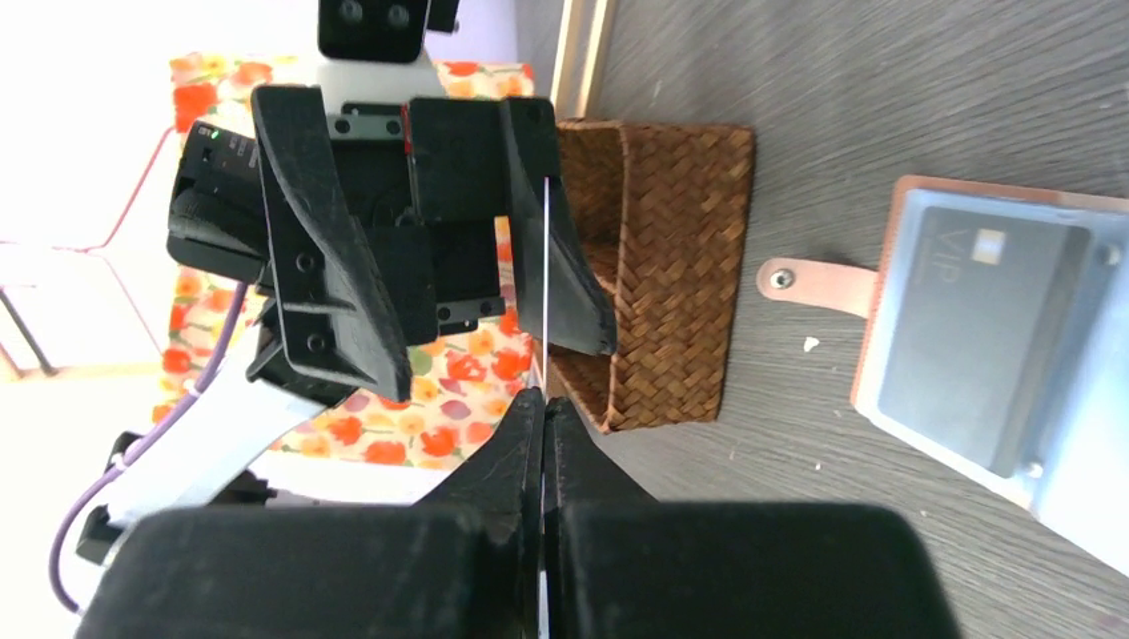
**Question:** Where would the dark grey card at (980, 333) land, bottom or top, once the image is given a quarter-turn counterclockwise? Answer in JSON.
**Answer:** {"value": "top"}

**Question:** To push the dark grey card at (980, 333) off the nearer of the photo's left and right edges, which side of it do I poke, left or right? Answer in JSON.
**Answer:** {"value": "left"}

